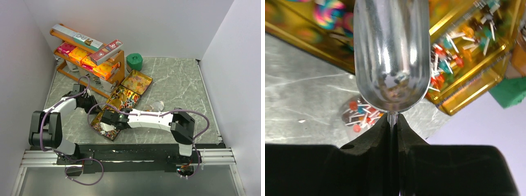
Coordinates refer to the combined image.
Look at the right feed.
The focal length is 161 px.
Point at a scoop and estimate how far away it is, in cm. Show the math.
Position in the image: (391, 53)
Endpoints: (354, 56), (430, 56)
Size in the image = 430 - 354 = 76 px
Physical size: about 6.0 cm
Distance from the camera = focal length * physical size / size in the image = 161 * 6.0 / 76 = 12.7 cm
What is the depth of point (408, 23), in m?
0.12
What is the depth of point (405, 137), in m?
0.09
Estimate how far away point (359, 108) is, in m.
0.26
